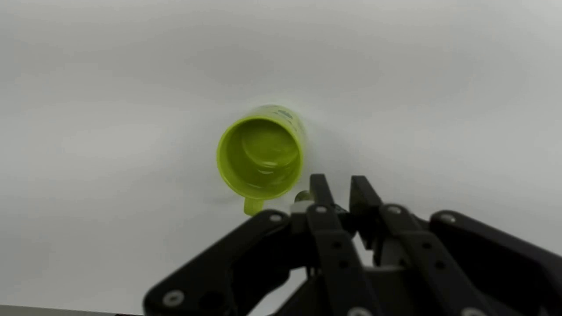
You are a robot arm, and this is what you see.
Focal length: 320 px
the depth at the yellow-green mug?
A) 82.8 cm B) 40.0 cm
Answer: B
